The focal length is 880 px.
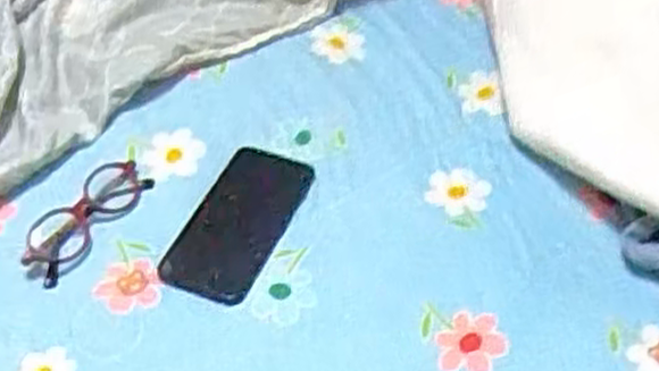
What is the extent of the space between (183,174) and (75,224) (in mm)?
109

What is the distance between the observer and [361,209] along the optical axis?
77.3 centimetres

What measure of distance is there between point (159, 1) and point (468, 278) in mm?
469

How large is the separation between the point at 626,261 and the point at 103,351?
1.379 ft

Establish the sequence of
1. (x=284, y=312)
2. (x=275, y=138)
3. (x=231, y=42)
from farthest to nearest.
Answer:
(x=231, y=42), (x=275, y=138), (x=284, y=312)

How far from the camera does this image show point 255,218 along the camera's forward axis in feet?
2.524

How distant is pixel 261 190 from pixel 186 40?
0.206 metres

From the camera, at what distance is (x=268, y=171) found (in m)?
0.812

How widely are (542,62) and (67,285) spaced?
0.482 meters

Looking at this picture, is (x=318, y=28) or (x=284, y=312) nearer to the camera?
(x=284, y=312)

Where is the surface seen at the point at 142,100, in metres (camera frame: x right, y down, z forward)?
(-0.183, -0.084, 0.860)

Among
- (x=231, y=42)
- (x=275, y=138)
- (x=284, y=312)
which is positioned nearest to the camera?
(x=284, y=312)

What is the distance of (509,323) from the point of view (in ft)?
2.241

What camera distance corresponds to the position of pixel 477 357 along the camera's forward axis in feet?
2.170

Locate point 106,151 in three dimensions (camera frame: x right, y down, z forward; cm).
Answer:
(-20.8, -3.2, 81.6)

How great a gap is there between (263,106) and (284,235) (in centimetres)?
16.8

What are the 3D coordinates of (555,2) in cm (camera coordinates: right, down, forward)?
(21.9, -17.8, 86.5)

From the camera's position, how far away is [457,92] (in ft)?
2.856

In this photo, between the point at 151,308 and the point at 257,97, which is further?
the point at 257,97

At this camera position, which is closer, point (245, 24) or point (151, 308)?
point (151, 308)

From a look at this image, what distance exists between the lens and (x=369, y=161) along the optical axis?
0.815 m

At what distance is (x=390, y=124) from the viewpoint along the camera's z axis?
0.843 meters

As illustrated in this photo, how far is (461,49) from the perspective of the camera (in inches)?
35.14
